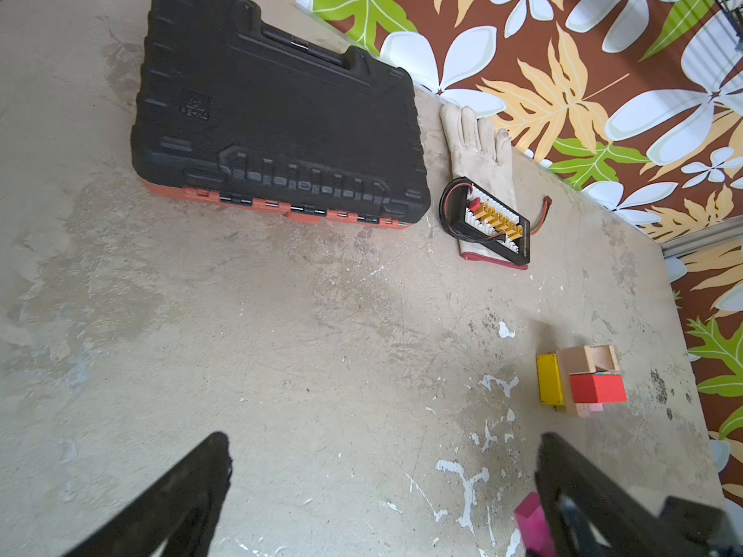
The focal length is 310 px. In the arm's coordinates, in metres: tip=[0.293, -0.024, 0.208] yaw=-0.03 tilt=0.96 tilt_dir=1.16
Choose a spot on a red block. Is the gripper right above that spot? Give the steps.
Red block: at (594, 387)
Spot straight below the gripper: (266, 432)
Offset right in the picture: about 0.343 m
Offset up in the picture: about 0.036 m
Picture right, in the arm's axes = (cos(yaw), sin(yaw)) = (cos(-0.03), sin(-0.03)) = (1.000, -0.030)
Picture up, in the arm's axes = (-sin(yaw), cos(yaw)) = (0.030, 1.000)
Move = offset right * picture right + offset up * picture up = 0.343 * (1.000, -0.030) + 0.036 * (0.030, 1.000) = (0.344, 0.026) m
New position = tip + move = (0.293, -0.024) + (0.344, 0.026) = (0.637, 0.002) m
Distance to move = sqrt(0.344^2 + 0.026^2) = 0.345 m
Lined up (within 0.02 m)? 0.345 >= 0.02, so no
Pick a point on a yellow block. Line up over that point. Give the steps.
Yellow block: at (548, 362)
Spot straight below the gripper: (266, 432)
Offset right in the picture: about 0.345 m
Offset up in the picture: about 0.069 m
Picture right, in the arm's axes = (cos(yaw), sin(yaw)) = (cos(-0.03), sin(-0.03)) = (1.000, -0.030)
Picture up, in the arm's axes = (-sin(yaw), cos(yaw)) = (0.030, 1.000)
Move = offset right * picture right + offset up * picture up = 0.345 * (1.000, -0.030) + 0.069 * (0.030, 1.000) = (0.347, 0.059) m
New position = tip + move = (0.293, -0.024) + (0.347, 0.059) = (0.640, 0.035) m
Distance to move = sqrt(0.347^2 + 0.059^2) = 0.352 m
Already lined up (within 0.02 m)? 0.352 >= 0.02, so no
